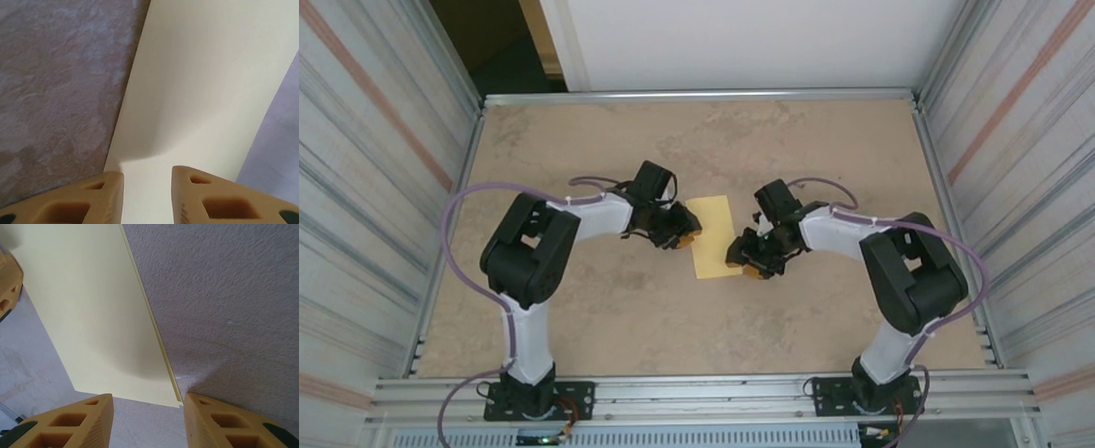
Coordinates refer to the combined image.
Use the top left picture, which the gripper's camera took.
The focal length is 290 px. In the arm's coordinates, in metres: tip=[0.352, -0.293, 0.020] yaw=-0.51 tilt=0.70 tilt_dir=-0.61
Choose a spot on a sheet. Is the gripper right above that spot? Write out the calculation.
Sheet: pixel (232, 47)
Spot straight below the gripper: (135, 171)
Error right in the picture ≈ 0.041 m
Error up in the picture ≈ 0.035 m
Picture right, in the arm's axes = (cos(yaw), sin(yaw)) = (cos(-0.51), sin(-0.51)) = (0.873, -0.488)
Picture up, in the arm's axes = (-sin(yaw), cos(yaw)) = (0.488, 0.873)
Move = error right · picture right + error up · picture up = 0.041 · (0.873, -0.488) + 0.035 · (0.488, 0.873) = (0.053, 0.011) m
Target = tip + move = (0.352, -0.293) + (0.053, 0.011) = (0.405, -0.282) m
Distance to move = √(0.053² + 0.011²) = 0.054 m
Lined up (within 0.02 m)? 0.054 ≥ 0.02, so no
